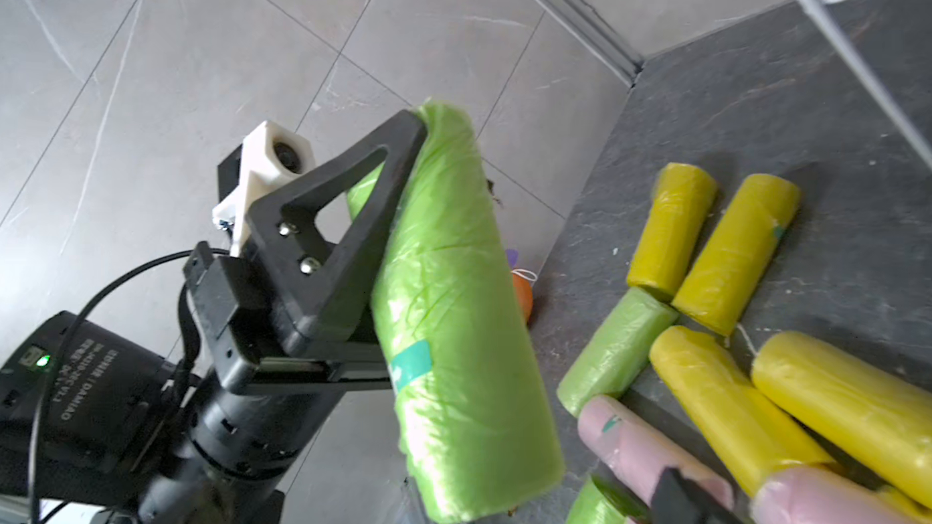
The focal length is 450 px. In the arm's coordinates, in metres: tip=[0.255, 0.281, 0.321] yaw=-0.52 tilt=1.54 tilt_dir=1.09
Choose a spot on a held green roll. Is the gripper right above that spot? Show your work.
Held green roll: pixel (460, 310)
Going straight down, the gripper lands: below the image
Error right in the image ≈ 0.006 m
Error up in the image ≈ 0.053 m
Image right, in the arm's axes = (cos(yaw), sin(yaw)) = (cos(-0.52), sin(-0.52)) = (0.868, -0.497)
Image up, in the arm's axes = (-sin(yaw), cos(yaw)) = (0.497, 0.868)
Move = error right × image right + error up × image up = 0.006 × (0.868, -0.497) + 0.053 × (0.497, 0.868) = (0.032, 0.043) m
New position = tip + move = (0.255, 0.281) + (0.032, 0.043) = (0.287, 0.324) m
Distance to move = √(0.032² + 0.043²) = 0.054 m
Lined up (within 0.02 m)? 0.054 ≥ 0.02, so no
